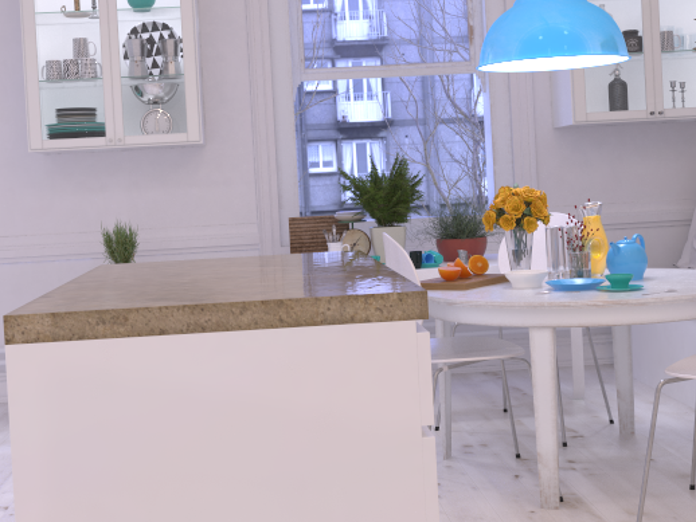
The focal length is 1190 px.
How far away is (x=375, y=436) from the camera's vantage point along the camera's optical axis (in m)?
1.87

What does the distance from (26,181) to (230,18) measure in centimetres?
133

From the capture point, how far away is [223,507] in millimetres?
1861

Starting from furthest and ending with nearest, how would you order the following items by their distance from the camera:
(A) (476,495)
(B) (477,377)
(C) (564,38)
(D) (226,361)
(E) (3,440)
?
1. (B) (477,377)
2. (E) (3,440)
3. (C) (564,38)
4. (A) (476,495)
5. (D) (226,361)

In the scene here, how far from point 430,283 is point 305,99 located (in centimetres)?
549

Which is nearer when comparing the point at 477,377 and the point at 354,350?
the point at 354,350

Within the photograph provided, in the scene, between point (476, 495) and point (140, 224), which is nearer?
point (476, 495)

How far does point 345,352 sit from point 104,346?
37 centimetres

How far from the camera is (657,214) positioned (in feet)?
20.4

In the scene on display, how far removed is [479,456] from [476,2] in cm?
282

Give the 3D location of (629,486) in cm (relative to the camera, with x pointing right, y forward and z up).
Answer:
(89, 384, -72)

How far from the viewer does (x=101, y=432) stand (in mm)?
1839

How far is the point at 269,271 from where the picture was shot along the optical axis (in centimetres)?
244

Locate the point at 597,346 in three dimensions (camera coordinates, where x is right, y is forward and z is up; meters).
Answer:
(1.30, 6.27, -0.45)

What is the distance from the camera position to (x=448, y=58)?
20.6ft

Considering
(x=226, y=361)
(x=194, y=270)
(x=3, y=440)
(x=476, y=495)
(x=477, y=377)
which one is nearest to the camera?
(x=226, y=361)

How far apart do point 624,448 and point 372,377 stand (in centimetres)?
271

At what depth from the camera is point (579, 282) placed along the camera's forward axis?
13.0ft

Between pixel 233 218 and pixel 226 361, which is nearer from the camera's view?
pixel 226 361

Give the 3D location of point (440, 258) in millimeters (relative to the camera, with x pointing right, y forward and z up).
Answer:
(404, 5250, 13)

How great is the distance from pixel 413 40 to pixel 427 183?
10.9ft

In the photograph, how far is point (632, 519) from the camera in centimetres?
348

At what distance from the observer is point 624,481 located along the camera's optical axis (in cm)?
391
